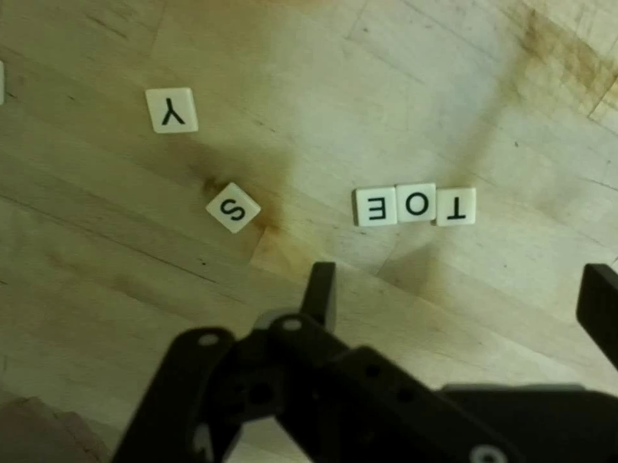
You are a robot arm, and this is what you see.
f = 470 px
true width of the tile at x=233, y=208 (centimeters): 1.9
